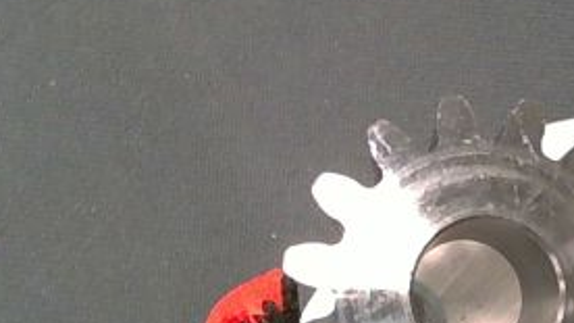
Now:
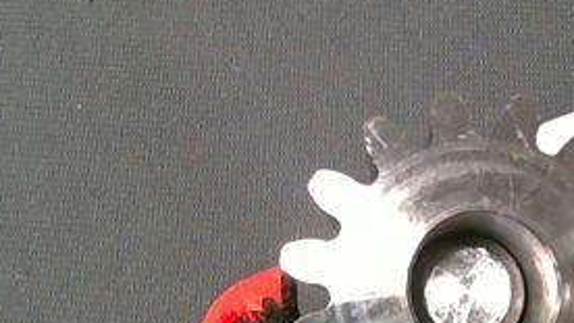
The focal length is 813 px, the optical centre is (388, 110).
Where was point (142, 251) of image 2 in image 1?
[108, 215]
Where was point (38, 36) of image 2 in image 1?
[15, 17]
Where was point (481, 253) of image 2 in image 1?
moved
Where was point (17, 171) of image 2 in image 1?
out of view
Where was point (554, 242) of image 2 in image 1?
moved
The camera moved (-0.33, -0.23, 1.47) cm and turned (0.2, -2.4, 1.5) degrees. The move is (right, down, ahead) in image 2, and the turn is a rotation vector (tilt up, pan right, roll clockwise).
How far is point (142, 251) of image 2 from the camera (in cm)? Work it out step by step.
Same point in image 1: (108, 215)
Lens distortion: small
Corrected for the turn = (108, 215) rotated by (-0.2, 2.4, -1.5) degrees = (148, 223)
Shift in y = 223 - 251 = -28 px
Pixels from centre = 223 - 110 = 113 px
Depth = (focal length · move down - pixels from centre · move ahead) / shift = (813 · (-0.23) - 113 · 1.47) / (-28) = (-186.99 - 166.11) / (-28) = -353.1 / (-28) = 12.6 cm
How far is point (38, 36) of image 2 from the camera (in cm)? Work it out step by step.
Same point in image 1: (15, 17)
Lens distortion: small
Corrected for the turn = (15, 17) rotated by (-0.2, 2.4, -1.5) degrees = (53, 31)
Shift in x = 53 - 38 = 15 px
Pixels from centre = 53 - 388 = -335 px
Depth = (focal length · move right - pixels from centre · move ahead) / shift = (813 · (-0.33) - (-335) · 1.47) / 15 = (-268.29 - (-492.45)) / 15 = 224.16 / 15 = 14.9 cm
